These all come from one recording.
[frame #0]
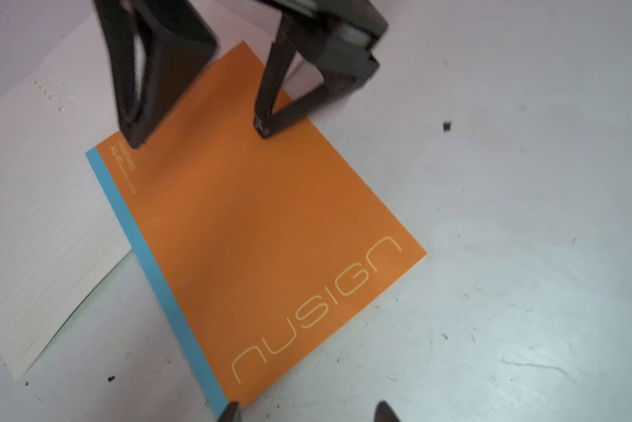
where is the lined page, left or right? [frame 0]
Left
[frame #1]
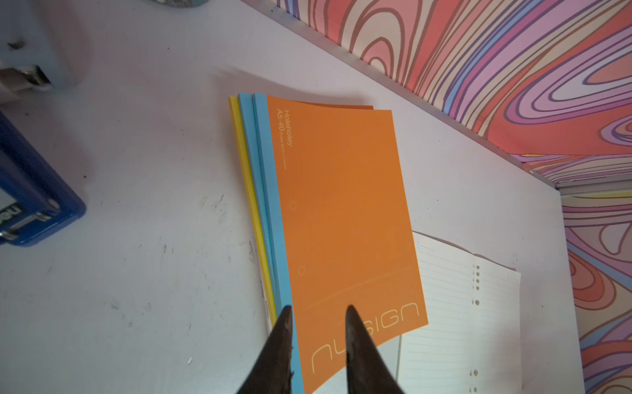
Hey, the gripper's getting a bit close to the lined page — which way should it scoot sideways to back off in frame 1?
Left
